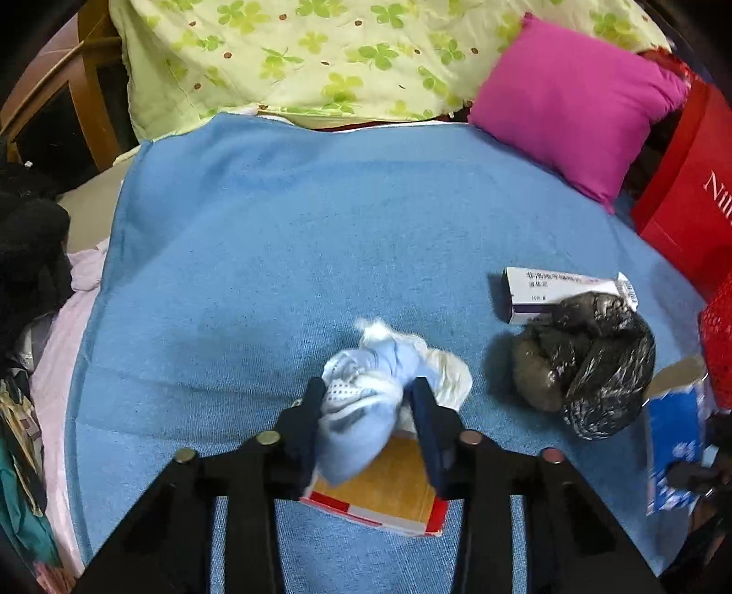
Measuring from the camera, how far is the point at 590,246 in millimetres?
237

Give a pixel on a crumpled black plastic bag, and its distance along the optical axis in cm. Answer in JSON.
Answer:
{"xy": [590, 366], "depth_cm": 11.6}

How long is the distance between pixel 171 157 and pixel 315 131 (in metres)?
0.287

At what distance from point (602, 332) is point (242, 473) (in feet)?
0.615

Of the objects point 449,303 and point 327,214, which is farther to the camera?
point 327,214

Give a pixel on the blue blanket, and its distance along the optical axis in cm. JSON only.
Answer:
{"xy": [275, 256], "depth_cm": 24.0}

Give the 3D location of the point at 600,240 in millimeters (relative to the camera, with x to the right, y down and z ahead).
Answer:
(290, -89, 245)

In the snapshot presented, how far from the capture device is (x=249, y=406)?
0.531ft

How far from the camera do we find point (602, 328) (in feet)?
0.402

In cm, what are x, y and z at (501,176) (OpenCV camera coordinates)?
(18.8, -18.7, 32.0)

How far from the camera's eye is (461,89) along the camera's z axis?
1.793 ft

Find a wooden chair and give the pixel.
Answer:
[60, 82]

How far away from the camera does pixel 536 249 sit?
0.766 ft

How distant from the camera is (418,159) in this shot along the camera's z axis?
1.131ft

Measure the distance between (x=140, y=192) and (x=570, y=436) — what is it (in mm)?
543

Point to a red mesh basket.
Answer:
(718, 338)

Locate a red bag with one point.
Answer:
(691, 192)

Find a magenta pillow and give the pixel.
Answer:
(572, 105)

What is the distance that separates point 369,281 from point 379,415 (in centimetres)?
13.2

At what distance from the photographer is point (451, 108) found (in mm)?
565

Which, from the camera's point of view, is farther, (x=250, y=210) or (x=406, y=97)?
(x=406, y=97)

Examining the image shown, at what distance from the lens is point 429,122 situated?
1.749 feet

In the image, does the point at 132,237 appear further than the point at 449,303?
Yes
